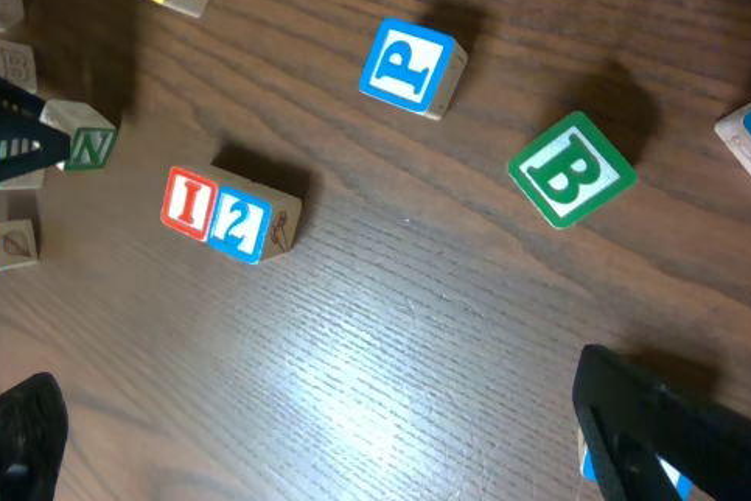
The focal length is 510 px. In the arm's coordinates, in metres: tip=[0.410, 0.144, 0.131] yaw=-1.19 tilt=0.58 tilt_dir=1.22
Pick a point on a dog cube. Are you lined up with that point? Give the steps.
Dog cube: at (0, 245)
Spot straight below the gripper: (446, 283)
Offset right in the image ≈ -0.277 m
Offset up in the image ≈ 0.004 m
Image right, in the arm's axes = (cos(yaw), sin(yaw)) = (cos(-1.19), sin(-1.19)) = (0.372, -0.928)
Image up, in the arm's axes = (-sin(yaw), cos(yaw)) = (0.928, 0.372)
Move = offset right × image right + offset up × image up = -0.277 × (0.372, -0.928) + 0.004 × (0.928, 0.372) = (-0.099, 0.259) m
Goal = tip + move = (0.410, 0.144) + (-0.099, 0.259) = (0.311, 0.403) m
Distance to move = √((-0.099)² + 0.259²) = 0.277 m
Lined up (within 0.02 m)? 0.277 ≥ 0.02, so no
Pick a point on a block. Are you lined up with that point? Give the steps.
Block: at (569, 171)
Spot straight below the gripper: (446, 283)
Offset right in the image ≈ 0.046 m
Offset up in the image ≈ 0.046 m
Image right, in the arm's axes = (cos(yaw), sin(yaw)) = (cos(-1.19), sin(-1.19)) = (0.372, -0.928)
Image up, in the arm's axes = (-sin(yaw), cos(yaw)) = (0.928, 0.372)
Move = offset right × image right + offset up × image up = 0.046 × (0.372, -0.928) + 0.046 × (0.928, 0.372) = (0.060, -0.026) m
Goal = tip + move = (0.410, 0.144) + (0.060, -0.026) = (0.470, 0.118) m
Distance to move = √(0.060² + (-0.026)²) = 0.065 m
Lined up (within 0.02 m)? 0.065 ≥ 0.02, so no
